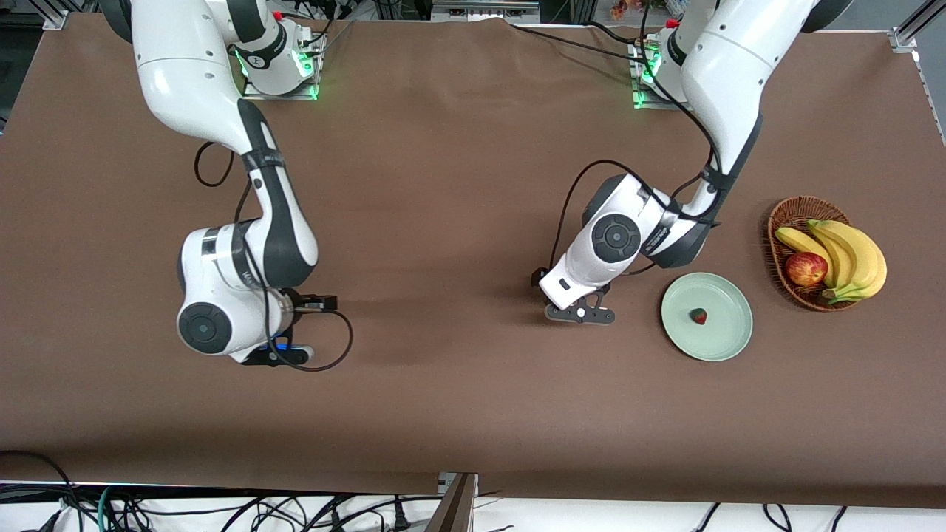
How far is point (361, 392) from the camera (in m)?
1.018
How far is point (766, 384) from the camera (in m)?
1.028
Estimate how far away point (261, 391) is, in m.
1.020
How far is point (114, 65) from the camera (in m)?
1.289
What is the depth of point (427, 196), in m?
1.165
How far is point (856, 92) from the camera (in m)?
1.274
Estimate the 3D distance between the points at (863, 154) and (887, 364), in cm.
52.4
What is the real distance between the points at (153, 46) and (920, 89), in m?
1.736
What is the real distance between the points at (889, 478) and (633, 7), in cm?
201.4
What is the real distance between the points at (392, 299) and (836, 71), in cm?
131.6
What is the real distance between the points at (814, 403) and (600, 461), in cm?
47.6
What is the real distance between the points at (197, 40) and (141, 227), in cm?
70.7
